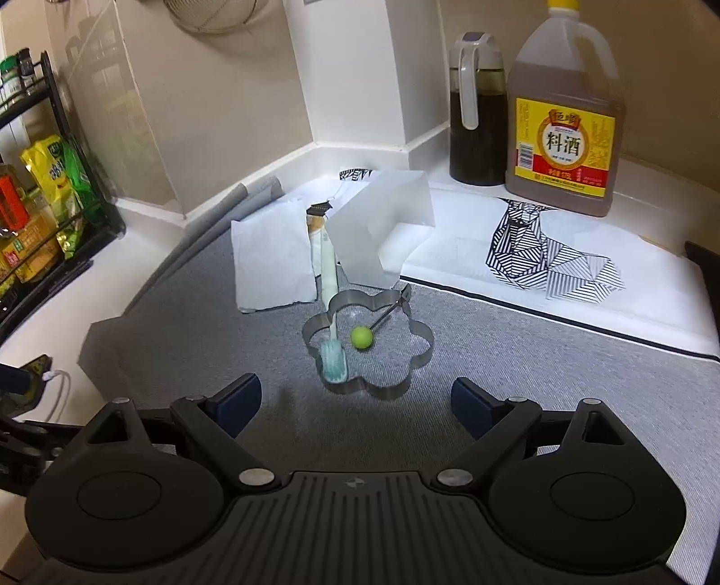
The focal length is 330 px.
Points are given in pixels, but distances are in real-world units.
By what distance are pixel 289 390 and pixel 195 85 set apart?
323 millimetres

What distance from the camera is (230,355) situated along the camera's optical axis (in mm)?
234

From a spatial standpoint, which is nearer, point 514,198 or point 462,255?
point 462,255

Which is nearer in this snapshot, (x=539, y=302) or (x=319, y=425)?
(x=319, y=425)

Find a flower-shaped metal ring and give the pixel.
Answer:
(369,341)

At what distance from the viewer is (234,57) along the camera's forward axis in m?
0.294

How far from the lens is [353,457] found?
0.167 meters

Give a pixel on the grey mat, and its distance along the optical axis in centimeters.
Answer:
(495, 360), 19.8 centimeters

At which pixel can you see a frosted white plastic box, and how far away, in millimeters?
(383, 224), 286 millimeters

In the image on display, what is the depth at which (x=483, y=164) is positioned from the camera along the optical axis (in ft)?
1.218

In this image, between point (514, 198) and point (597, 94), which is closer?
point (597, 94)

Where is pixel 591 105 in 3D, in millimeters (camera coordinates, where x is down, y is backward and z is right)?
(-198, -236, 234)

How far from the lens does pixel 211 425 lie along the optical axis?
74 mm

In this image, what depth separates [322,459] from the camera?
16.7cm

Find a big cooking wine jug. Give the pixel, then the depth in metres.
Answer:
(564, 121), 0.265 metres

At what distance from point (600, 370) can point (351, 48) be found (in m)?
0.404

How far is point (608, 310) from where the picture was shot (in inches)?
7.91

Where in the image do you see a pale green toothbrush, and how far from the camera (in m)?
(329, 285), 0.269 m

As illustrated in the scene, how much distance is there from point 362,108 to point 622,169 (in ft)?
1.169

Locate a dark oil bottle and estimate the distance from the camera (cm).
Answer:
(476,112), 31.5 cm

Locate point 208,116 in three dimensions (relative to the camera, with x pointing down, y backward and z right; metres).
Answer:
(-0.204, -0.305, -0.167)

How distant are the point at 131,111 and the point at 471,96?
36.8cm

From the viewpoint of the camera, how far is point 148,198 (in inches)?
14.65
